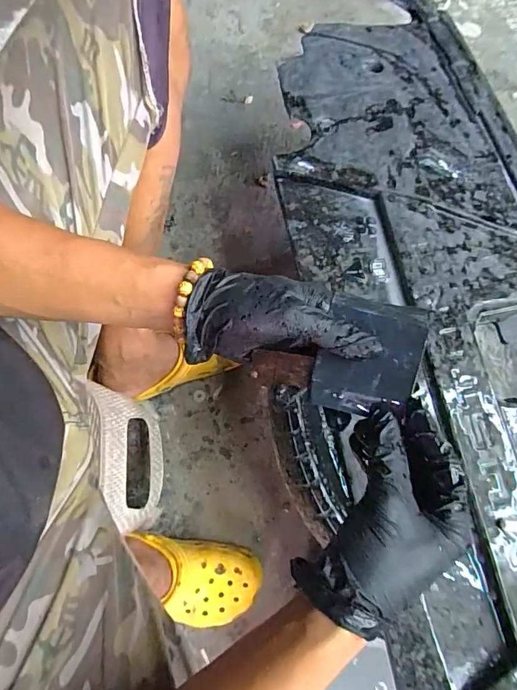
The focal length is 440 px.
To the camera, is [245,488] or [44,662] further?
[245,488]

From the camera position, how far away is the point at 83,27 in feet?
1.201

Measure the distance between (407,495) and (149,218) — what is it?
38.6 centimetres

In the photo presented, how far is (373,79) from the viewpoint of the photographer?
1.894 feet

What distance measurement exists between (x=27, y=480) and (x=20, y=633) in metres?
0.115

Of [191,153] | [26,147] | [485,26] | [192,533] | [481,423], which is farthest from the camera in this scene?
[485,26]

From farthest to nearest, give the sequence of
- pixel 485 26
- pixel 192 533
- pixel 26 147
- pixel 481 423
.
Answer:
pixel 485 26
pixel 192 533
pixel 481 423
pixel 26 147

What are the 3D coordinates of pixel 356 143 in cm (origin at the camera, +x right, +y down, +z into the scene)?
(12.1, -24.9, 54.5)

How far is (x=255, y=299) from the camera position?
0.292 metres

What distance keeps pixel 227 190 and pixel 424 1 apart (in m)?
0.396

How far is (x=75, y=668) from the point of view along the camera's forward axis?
30.1cm

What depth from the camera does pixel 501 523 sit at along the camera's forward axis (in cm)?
42.5

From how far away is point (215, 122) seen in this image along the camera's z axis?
84.8 cm

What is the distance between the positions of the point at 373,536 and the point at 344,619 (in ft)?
0.155

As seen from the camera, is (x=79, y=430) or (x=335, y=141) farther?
(x=335, y=141)

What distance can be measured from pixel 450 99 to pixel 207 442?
59.4 centimetres

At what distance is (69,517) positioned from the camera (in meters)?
0.384

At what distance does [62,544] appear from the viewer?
0.366 metres

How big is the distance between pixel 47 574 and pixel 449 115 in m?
0.680

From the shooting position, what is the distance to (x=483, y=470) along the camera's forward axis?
445 millimetres

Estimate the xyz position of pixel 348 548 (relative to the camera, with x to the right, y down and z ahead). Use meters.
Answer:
(0.053, 0.121, 0.253)

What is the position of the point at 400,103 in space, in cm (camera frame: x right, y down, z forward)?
(18.2, -30.9, 56.5)

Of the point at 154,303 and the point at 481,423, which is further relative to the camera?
the point at 481,423
